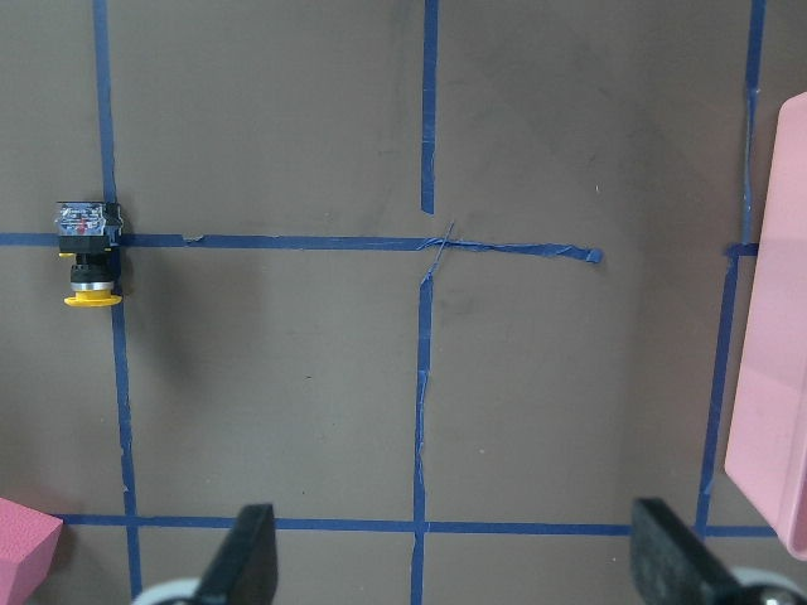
Q1. my fingertips and the pink tray at 766,460, less than 32 inches apart?
A: No
B: Yes
A1. B

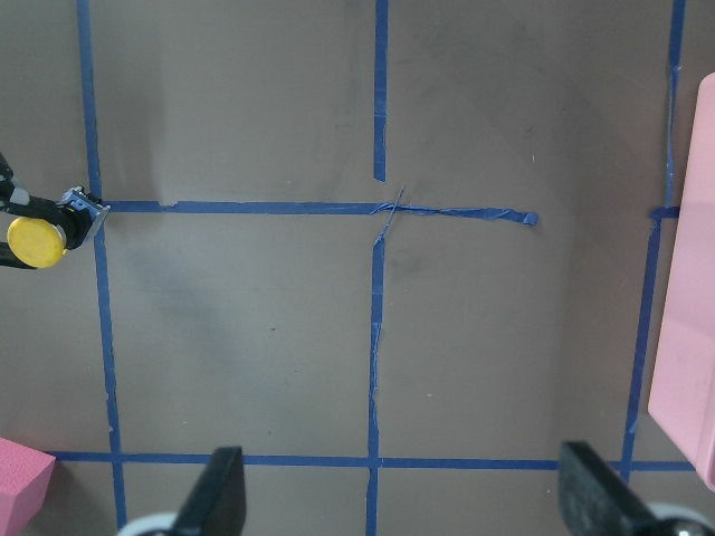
Q2. my fingertips and the pink tray at 682,407, less than 7.3 inches apart?
A: No
B: Yes
A2. A

